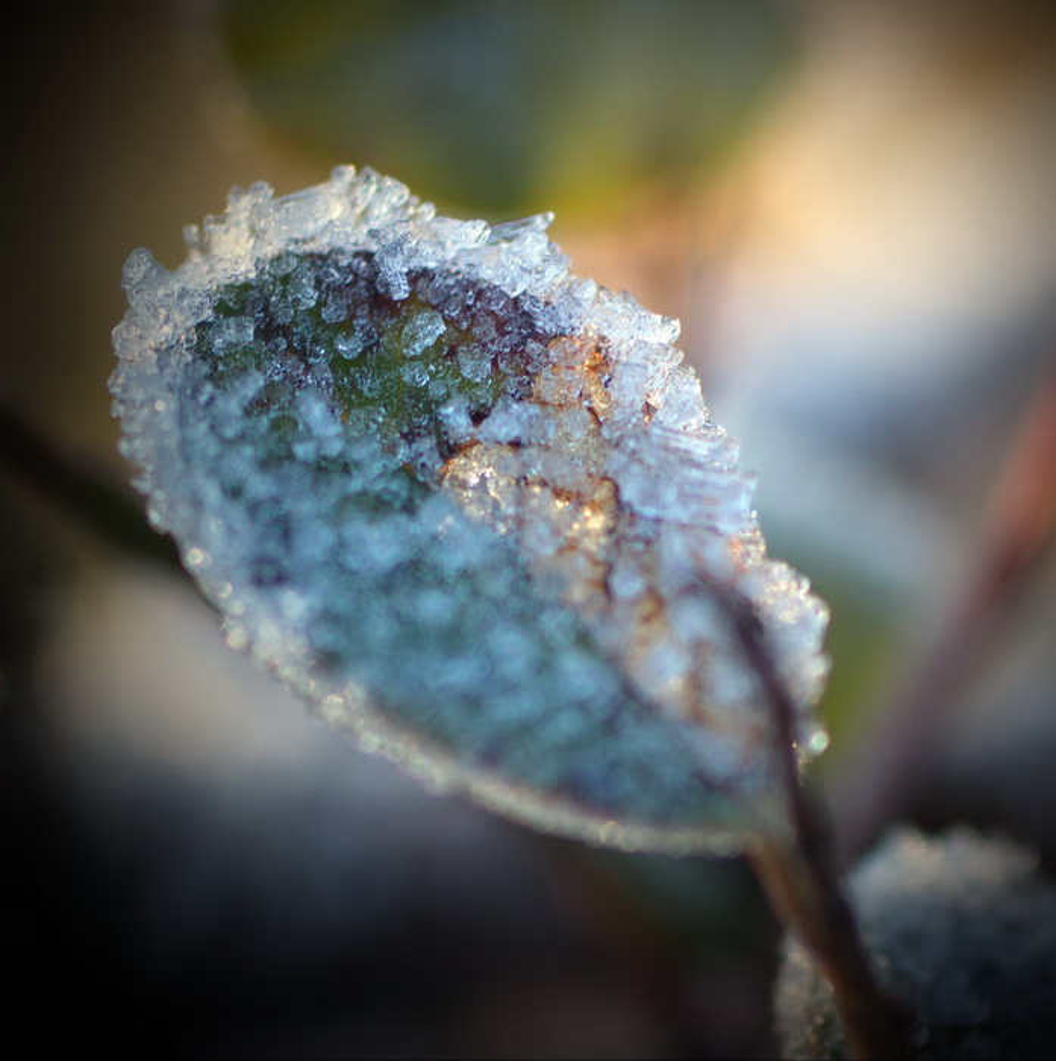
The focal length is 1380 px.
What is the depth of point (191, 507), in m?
0.031
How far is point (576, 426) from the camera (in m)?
0.032
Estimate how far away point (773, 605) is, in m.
0.033
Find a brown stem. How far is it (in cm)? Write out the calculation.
Location: (815, 882)
Edge pixels: (729, 600), (874, 1055)
Apparent span = √((874 − 729)² + (1055 − 600)²) = 478 px
Actual span ≈ 1.1 cm
Distance = focal length × actual span ÷ apparent span = 1380 × 1.1 ÷ 478 = 3.2 cm
